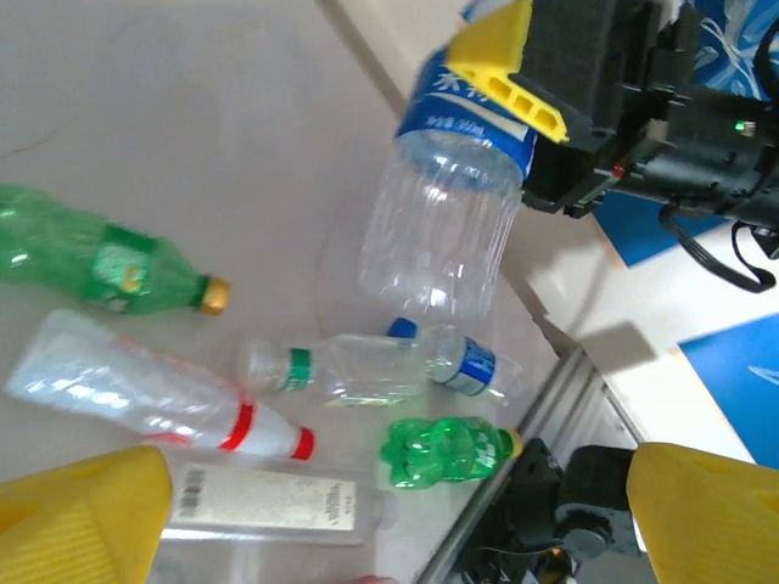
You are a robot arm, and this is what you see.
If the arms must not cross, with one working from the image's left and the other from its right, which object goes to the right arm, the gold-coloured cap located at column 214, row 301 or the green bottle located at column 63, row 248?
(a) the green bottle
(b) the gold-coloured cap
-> (b) the gold-coloured cap
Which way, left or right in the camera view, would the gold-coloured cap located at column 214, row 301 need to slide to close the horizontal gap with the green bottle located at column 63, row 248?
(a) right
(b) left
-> (b) left
